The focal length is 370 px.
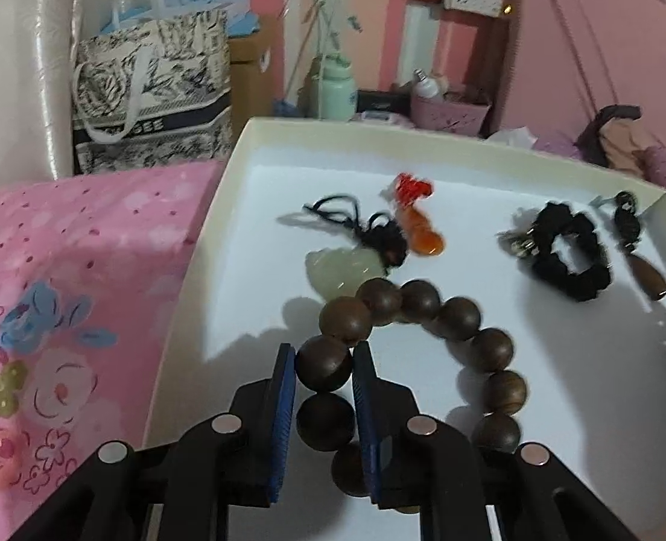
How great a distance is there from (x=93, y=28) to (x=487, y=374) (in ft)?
2.204

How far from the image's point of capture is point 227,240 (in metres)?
0.174

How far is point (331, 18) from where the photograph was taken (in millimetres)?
731

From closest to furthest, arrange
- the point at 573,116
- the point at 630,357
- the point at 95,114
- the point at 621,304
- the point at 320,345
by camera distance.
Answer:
the point at 320,345
the point at 630,357
the point at 621,304
the point at 95,114
the point at 573,116

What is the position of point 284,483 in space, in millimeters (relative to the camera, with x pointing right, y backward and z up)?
(-17, -118, -77)

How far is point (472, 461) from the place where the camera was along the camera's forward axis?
6.4cm

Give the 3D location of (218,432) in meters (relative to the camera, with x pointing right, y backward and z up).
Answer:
(-0.025, -0.073, -0.035)

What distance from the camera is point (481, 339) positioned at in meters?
0.143

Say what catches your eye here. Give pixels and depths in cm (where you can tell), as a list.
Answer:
- patterned tote bag (154, 90): 43.1 cm
- brown wooden bead bracelet (474, 325)
- pale jade pendant (338, 271): 16.5 cm
- black cord (627, 222)
- black scrunchie (574, 253): 19.7 cm
- red knot (413, 189): 19.9 cm

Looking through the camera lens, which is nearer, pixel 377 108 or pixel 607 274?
pixel 607 274

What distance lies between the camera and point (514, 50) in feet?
2.195

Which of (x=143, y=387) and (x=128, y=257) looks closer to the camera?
(x=143, y=387)

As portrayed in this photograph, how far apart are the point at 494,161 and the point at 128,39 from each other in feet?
1.584

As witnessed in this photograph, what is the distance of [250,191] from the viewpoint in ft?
0.669

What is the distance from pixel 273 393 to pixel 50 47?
1.340 feet

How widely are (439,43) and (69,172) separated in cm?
86.2

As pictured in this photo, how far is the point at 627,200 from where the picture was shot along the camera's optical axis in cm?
20.5

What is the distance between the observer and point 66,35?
0.258 m
